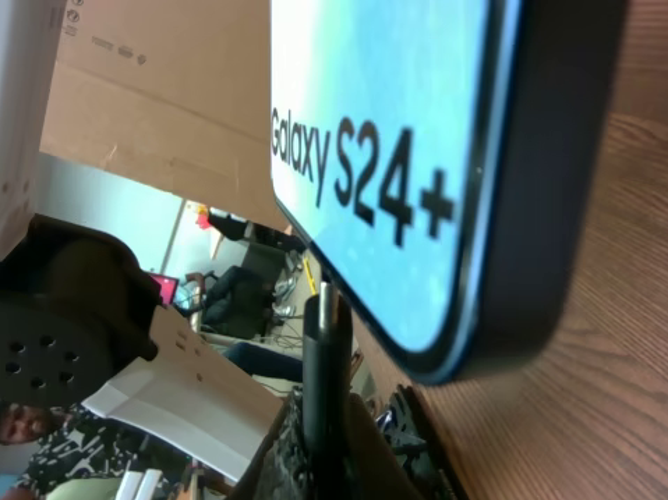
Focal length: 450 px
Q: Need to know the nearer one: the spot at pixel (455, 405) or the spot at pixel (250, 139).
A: The spot at pixel (455, 405) is the nearer one.
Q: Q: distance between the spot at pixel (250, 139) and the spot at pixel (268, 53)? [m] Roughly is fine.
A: My estimate is 0.15 meters.
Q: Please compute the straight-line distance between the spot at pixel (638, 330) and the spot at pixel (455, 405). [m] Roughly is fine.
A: Somewhere around 0.21 meters.
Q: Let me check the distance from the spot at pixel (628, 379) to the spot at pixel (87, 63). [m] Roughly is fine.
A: Roughly 0.80 meters.
